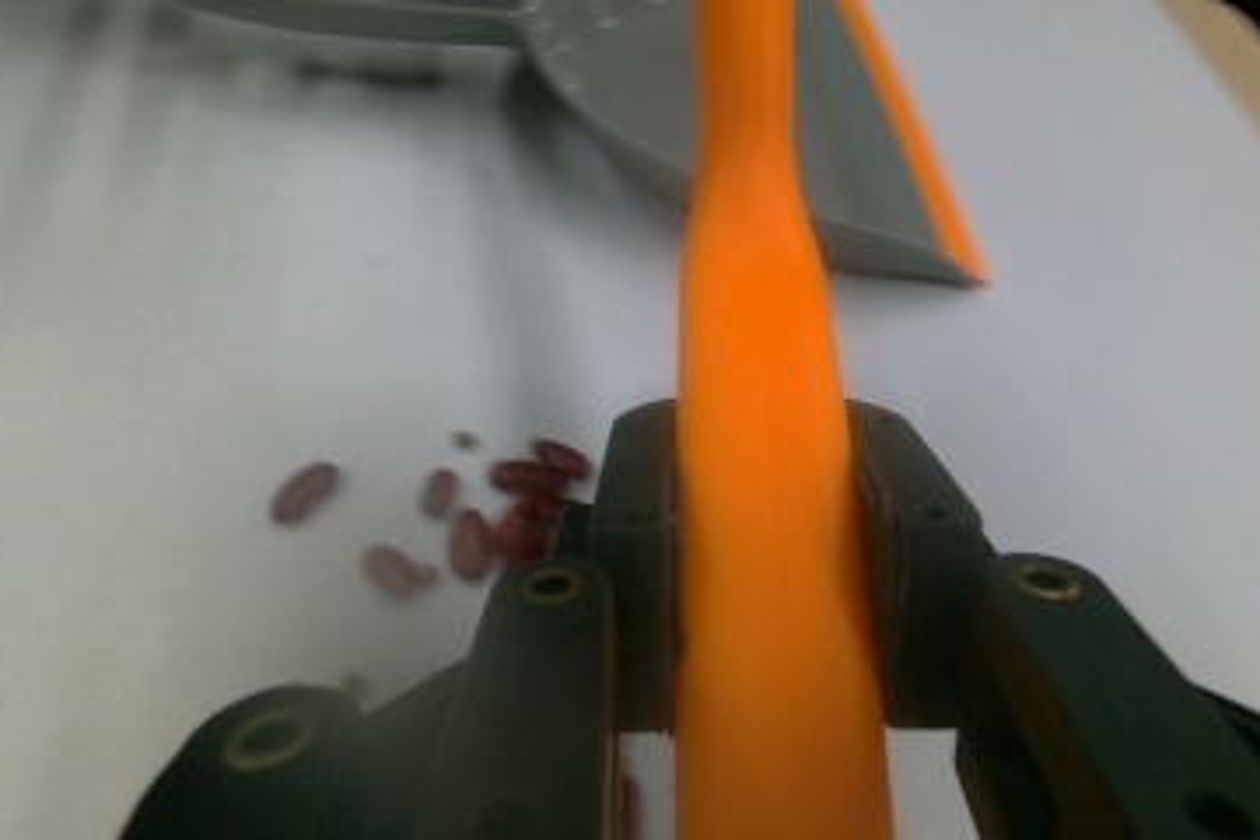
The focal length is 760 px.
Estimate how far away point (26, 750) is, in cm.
14.0
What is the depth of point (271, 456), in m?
0.179
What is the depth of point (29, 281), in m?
0.193
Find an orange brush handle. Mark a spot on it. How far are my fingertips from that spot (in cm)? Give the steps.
Where the fingertips would meet: pixel (748, 462), depth ≈ 11.2 cm
Orange brush handle: pixel (771, 526), depth ≈ 8.1 cm
Forward = object depth − fingertip depth = 8.1 − 11.2 = -3.1 cm
Right of the fingertips ≈ 0.0 cm
Down from the fingertips ≈ 0.5 cm
Distance = √(forward² + right² + down²) = √((-3.1)² + 0.0² + 0.5²) = 3.1 cm
